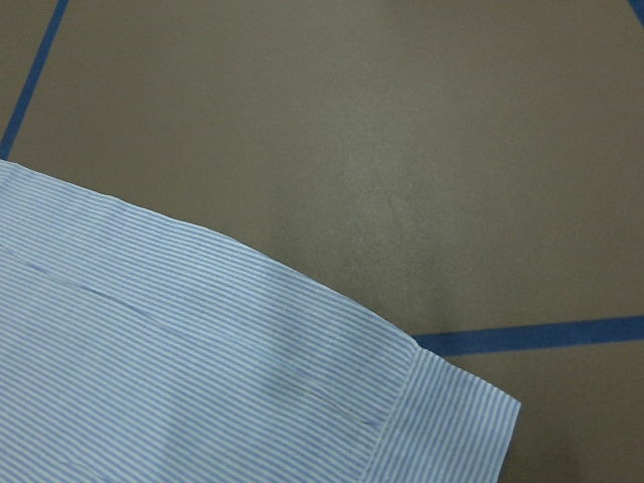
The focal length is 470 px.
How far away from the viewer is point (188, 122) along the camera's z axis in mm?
282

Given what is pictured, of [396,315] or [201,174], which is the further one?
[201,174]

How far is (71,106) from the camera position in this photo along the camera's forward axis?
1.001 ft

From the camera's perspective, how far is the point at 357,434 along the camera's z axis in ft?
0.604

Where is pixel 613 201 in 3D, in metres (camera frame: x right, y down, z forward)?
(0.135, -0.018, 0.216)

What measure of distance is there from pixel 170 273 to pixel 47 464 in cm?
9.5

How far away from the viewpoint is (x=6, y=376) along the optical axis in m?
0.218

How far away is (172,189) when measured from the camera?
0.847 feet

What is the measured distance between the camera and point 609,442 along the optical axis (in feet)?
0.558

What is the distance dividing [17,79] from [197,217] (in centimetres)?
19.8

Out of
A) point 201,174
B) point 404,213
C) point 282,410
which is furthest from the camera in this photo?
point 201,174

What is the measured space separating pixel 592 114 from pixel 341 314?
0.551 ft

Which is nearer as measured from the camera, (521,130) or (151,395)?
(151,395)

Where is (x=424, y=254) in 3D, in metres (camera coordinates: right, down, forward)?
(0.047, 0.007, 0.217)

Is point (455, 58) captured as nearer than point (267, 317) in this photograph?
No

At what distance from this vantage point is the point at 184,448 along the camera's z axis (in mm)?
190

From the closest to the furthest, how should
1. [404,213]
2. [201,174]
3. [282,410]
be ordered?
1. [282,410]
2. [404,213]
3. [201,174]

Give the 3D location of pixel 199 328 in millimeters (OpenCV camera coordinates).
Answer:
(-57, 41, 214)

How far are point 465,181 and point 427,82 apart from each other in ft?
0.238

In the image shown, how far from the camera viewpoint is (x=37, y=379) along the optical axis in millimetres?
215

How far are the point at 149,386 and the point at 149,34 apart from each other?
0.817 ft

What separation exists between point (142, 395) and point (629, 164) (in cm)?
25.1

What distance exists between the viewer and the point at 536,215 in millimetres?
218
